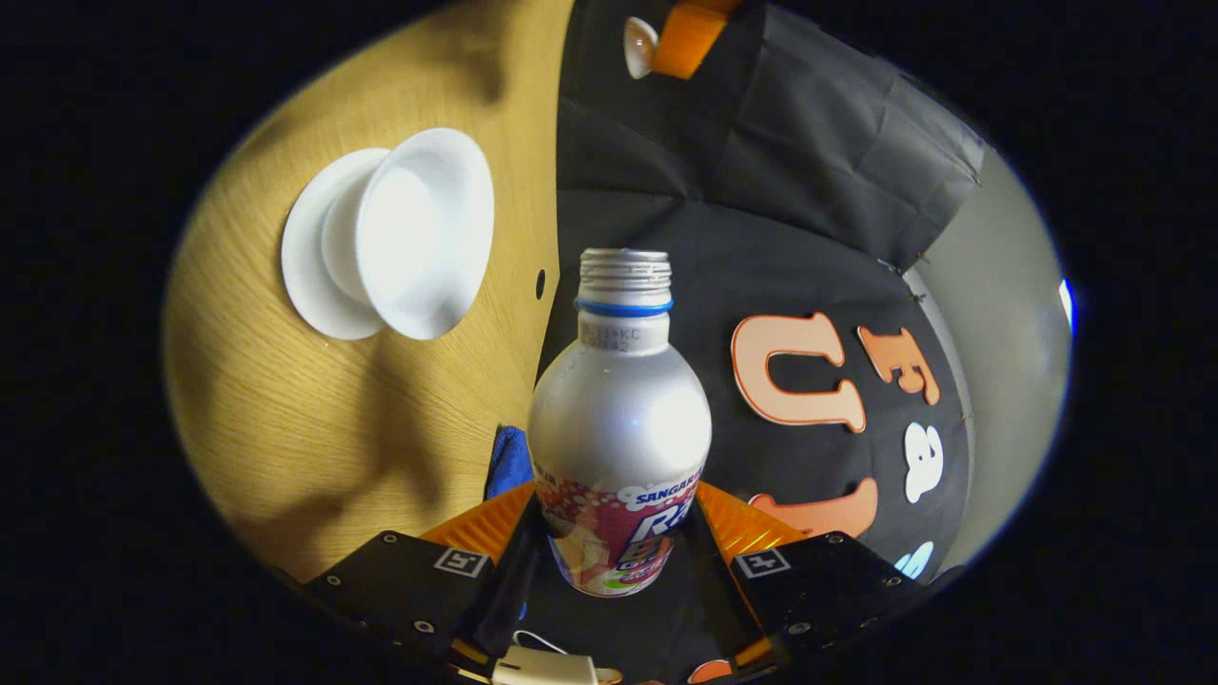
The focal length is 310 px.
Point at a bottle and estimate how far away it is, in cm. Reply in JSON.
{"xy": [618, 420], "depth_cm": 7.5}
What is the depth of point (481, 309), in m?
0.29
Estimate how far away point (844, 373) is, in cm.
54.5
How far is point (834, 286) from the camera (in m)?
0.68
